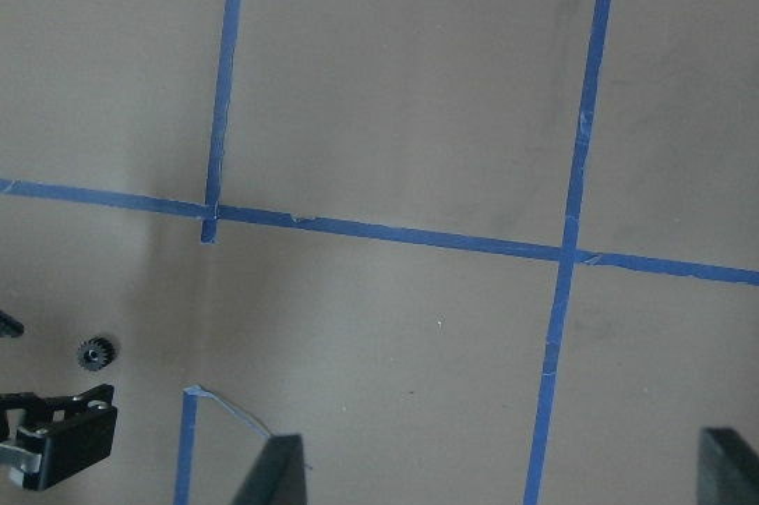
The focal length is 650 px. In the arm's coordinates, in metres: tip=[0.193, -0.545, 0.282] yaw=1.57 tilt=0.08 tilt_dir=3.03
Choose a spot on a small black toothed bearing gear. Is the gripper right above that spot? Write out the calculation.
Small black toothed bearing gear: pixel (94, 352)
Going straight down, the gripper lands at: (464, 284)
Gap right in the picture ≈ -0.257 m
Gap up in the picture ≈ -0.041 m
Picture right, in the arm's axes = (cos(yaw), sin(yaw)) = (cos(1.57), sin(1.57)) = (0.001, 1.000)
Picture up, in the arm's axes = (-sin(yaw), cos(yaw)) = (-1.000, 0.001)
Move = gap right × picture right + gap up × picture up = -0.257 × (0.001, 1.000) + (-0.041) × (-1.000, 0.001) = (0.041, -0.257) m
Target = tip + move = (0.193, -0.545) + (0.041, -0.257) = (0.234, -0.802) m
Length of the move = √(0.041² + (-0.257)²) = 0.260 m
Lined up (within 0.02 m)? 0.260 ≥ 0.02, so no
